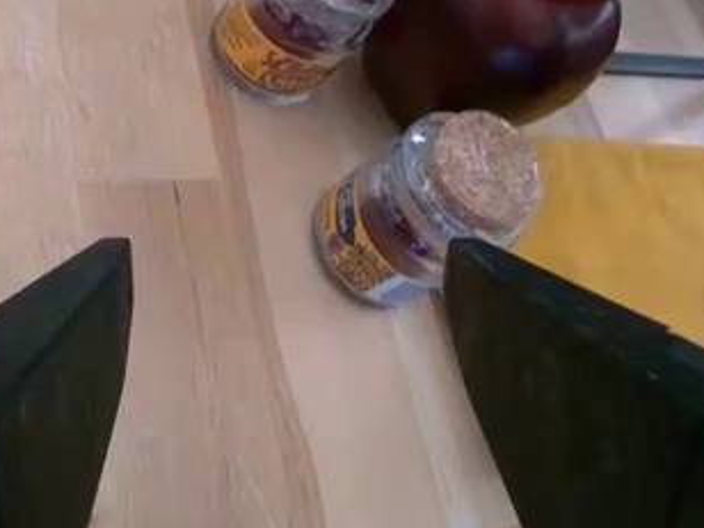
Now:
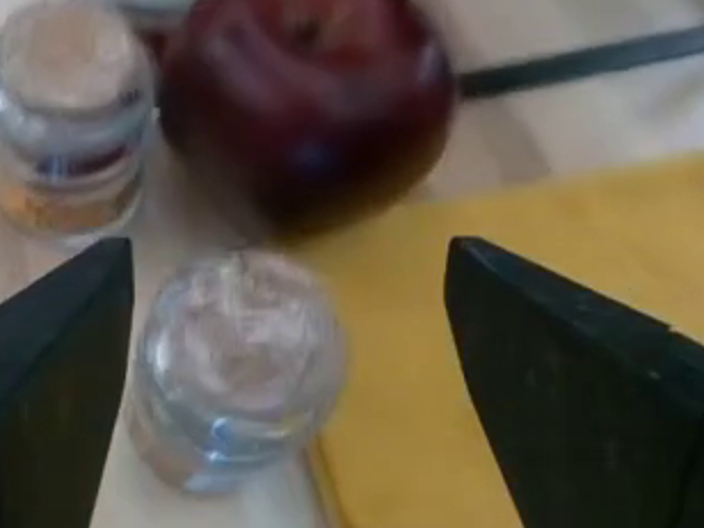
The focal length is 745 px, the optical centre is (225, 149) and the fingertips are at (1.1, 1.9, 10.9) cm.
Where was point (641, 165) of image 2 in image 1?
[670, 146]
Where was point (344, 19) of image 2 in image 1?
out of view
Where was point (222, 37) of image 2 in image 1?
out of view
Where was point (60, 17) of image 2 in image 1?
out of view
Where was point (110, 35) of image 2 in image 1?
out of view
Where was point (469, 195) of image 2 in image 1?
[554, 137]
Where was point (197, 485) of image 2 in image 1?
[374, 295]
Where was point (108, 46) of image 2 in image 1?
out of view
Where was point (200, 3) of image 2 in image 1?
out of view
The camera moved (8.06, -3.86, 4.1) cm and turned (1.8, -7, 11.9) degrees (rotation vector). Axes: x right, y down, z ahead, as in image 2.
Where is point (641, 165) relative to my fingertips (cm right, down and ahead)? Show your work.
Match in image 1: (670, 146)
Lens distortion: small
Corrected for the turn = (670, 146) rotated by (-1.8, 7, -11.9) degrees = (793, 61)
Parallax in x = 793 - 641 = 152 px
Pixels from centre = 793 - 225 = 568 px
Depth = (focal length * move right - pixels from centre * move ahead) / parallax = (745 * 8.06 - 568 * 4.1) / 152 = (6004.7 - 2328.8) / 152 = 3675.9 / 152 = 24.2 cm
Right of the camera = (x - centre x) * depth / focal length = (641 - 225) * 24.2 / 745 = 13.5 cm
Down from the camera = (y - centre y) * depth / focal length = (165 - 149) * 24.2 / 745 = 0.5 cm
Offset = (right, down, depth) - fingertips = (13.5, 0.5, 24.2) - (1.1, 1.9, 10.9) = (12.4, -1.4, 13.3) cm
Is that point where the fingertips would close? no
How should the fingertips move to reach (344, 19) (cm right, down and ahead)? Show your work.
Match in image 1: out of view, so can't triangulate
Depth by eye: about 15.8 cm
Right of the camera = (x - centre x) * depth / focal length = (344 - 225) * 15.8 / 745 = 2.5 cm
Down from the camera = (y - centre y) * depth / focal length = (19 - 149) * 15.8 / 745 = -2.8 cm
Offset = (right, down, depth) - fingertips = (2.5, -2.8, 15.8) - (1.1, 1.9, 10.9) = (1.4, -4.7, 4.9) cm
Is that point where the fingertips would close? no
